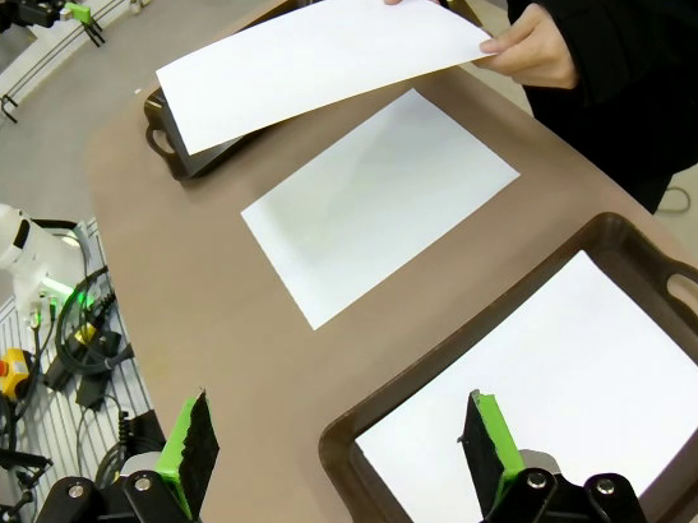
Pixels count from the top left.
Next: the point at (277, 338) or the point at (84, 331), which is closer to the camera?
Of the point at (277, 338) and the point at (84, 331), the lower depth value goes to the point at (277, 338).
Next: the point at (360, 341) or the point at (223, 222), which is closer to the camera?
Of the point at (360, 341) and the point at (223, 222), the lower depth value goes to the point at (360, 341).
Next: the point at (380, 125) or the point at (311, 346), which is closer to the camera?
Of the point at (380, 125) and the point at (311, 346), the lower depth value goes to the point at (311, 346).
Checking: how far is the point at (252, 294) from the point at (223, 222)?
The distance separating the point at (252, 294) and the point at (223, 222) is roughly 12.6 centimetres.
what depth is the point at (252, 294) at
From the lens, the point at (252, 294) is about 54.7 centimetres away.
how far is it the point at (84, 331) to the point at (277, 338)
The estimated distance from the point at (277, 338) to the point at (84, 331) is 49.6 centimetres.
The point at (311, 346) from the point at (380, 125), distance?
Taking depth into account, the point at (311, 346) and the point at (380, 125) are 30.9 centimetres apart.
